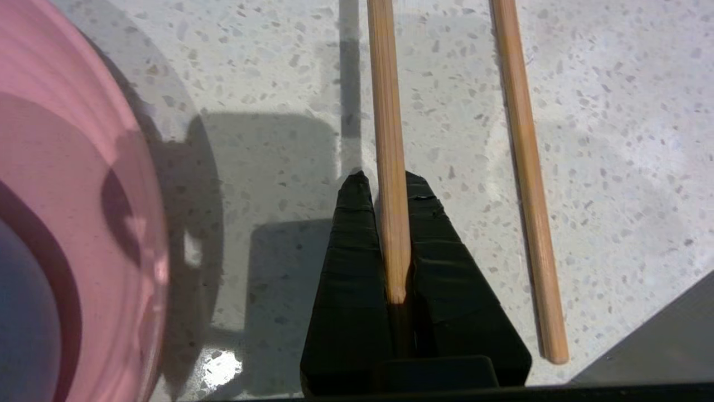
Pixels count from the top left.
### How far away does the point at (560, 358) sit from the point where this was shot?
about 5.1in

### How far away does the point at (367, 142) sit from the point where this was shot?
about 5.2in

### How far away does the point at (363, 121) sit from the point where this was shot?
about 5.2in

